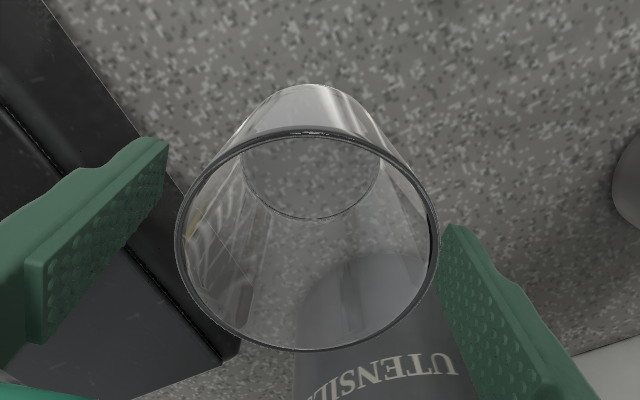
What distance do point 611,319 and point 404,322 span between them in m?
0.170

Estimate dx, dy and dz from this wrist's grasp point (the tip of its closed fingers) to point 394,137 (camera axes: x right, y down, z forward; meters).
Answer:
(0.042, -0.035, 0.051)

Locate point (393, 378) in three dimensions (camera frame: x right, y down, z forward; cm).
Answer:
(2.9, 6.9, 15.2)

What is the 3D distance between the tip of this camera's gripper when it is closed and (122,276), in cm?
7.8

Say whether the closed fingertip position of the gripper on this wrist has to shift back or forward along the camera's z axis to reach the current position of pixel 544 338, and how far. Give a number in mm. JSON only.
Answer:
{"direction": "back", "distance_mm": 47}

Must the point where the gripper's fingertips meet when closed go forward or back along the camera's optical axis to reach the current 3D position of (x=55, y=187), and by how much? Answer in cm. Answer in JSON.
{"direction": "back", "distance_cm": 5.4}

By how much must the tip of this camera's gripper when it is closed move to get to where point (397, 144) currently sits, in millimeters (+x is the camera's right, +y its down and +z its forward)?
(44, -32, 53)

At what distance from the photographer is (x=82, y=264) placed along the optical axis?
0.090m

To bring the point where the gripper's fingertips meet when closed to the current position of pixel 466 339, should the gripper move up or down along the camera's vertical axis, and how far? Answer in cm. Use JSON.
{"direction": "down", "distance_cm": 3.8}

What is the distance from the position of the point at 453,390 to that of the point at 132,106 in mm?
186

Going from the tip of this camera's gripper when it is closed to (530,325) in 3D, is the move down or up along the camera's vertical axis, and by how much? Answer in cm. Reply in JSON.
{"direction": "down", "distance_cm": 2.9}

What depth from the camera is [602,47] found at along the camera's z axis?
179 millimetres

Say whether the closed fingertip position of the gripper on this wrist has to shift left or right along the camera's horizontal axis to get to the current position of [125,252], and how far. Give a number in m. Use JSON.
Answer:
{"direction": "left", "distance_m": 0.070}

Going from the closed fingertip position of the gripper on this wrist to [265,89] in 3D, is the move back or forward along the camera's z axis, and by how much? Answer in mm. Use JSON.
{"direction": "forward", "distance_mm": 40}

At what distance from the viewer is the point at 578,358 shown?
26.3 cm

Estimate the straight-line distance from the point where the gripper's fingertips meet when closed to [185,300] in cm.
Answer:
6.8

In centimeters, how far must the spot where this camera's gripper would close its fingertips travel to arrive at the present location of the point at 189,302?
6.8

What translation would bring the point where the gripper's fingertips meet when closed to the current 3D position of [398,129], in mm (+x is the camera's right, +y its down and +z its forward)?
(43, -39, 49)

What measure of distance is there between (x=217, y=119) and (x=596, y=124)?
0.616ft

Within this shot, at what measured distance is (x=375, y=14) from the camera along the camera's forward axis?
0.565ft
